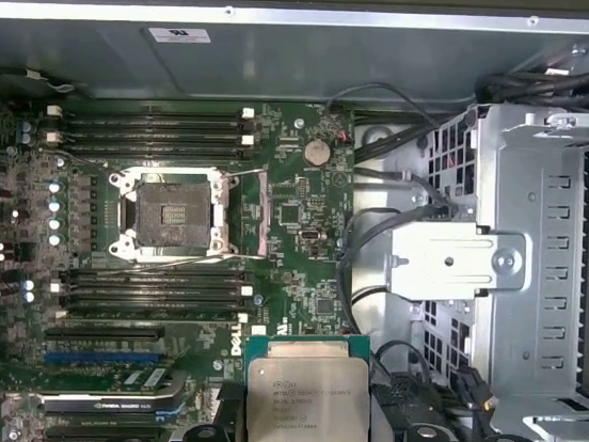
larger camera distance pixel (x=289, y=394) or pixel (x=463, y=37):
pixel (x=463, y=37)
more distant: the cpu at pixel (x=306, y=422) or pixel (x=572, y=34):
pixel (x=572, y=34)
pixel (x=109, y=345) camera depth (mm):
333
more distant: pixel (x=42, y=192) or pixel (x=522, y=353):
pixel (x=42, y=192)
distance camera to pixel (x=127, y=345) (mm):
333
distance from pixel (x=572, y=34) to the cpu at pixel (x=306, y=422) (mm):
211
